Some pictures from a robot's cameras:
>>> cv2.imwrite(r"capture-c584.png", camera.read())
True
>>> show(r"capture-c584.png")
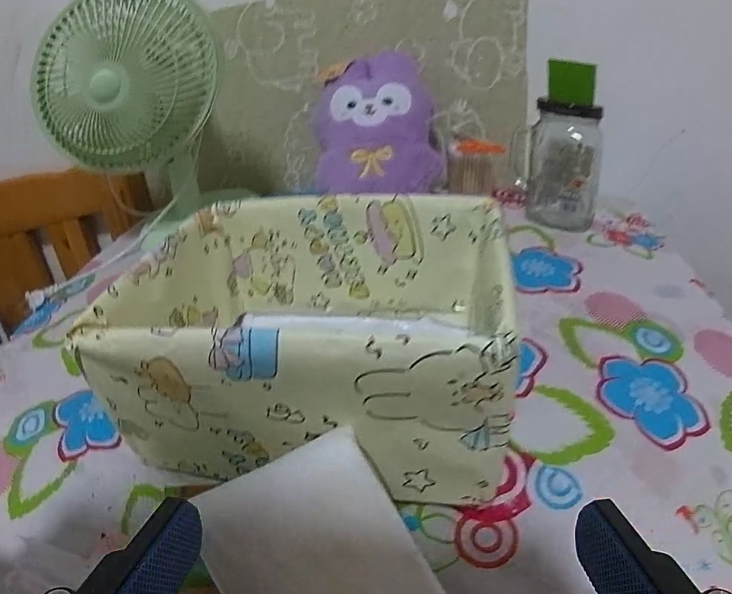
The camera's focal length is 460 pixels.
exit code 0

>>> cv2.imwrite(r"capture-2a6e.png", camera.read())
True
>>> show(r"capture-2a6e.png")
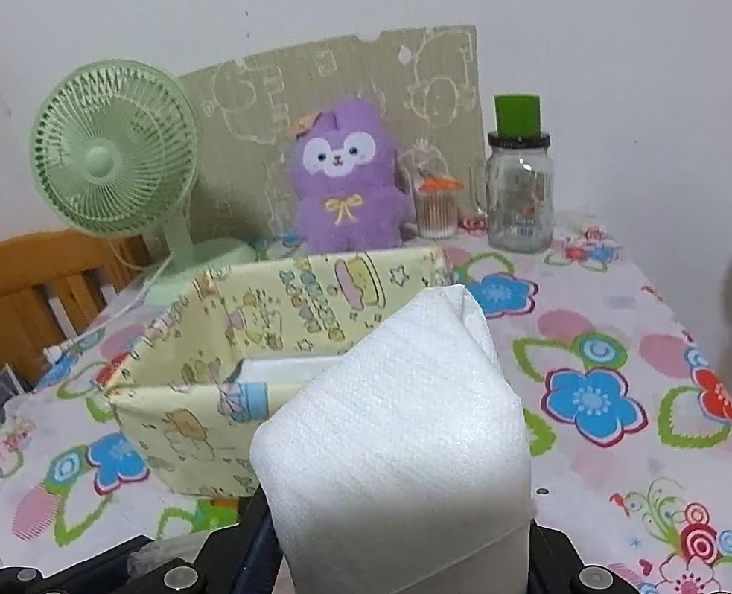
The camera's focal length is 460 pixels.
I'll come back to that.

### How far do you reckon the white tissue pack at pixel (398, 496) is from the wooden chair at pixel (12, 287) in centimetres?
I'd say 102 centimetres.

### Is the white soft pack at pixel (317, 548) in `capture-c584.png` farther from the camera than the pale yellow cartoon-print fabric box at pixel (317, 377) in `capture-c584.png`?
No.

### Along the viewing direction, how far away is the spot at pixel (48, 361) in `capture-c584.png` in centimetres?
Around 34 centimetres.

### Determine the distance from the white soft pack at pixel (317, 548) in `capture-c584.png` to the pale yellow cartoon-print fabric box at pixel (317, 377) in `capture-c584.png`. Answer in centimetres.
6 centimetres

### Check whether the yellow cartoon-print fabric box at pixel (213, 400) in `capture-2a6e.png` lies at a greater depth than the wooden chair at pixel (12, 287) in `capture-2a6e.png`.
No.

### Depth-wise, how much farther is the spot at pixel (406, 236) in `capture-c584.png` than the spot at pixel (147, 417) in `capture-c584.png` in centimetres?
It's 9 centimetres deeper.

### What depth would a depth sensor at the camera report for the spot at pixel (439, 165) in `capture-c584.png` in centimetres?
I'd estimate 50 centimetres.

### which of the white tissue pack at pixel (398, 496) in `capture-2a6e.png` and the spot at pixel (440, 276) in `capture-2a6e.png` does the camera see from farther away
I'd go with the spot at pixel (440, 276) in `capture-2a6e.png`.

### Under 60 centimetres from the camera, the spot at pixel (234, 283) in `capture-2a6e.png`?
Yes.

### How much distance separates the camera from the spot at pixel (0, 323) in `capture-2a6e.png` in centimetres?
It's roughly 81 centimetres from the lens.

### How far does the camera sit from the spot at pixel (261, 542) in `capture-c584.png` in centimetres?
Approximately 14 centimetres.

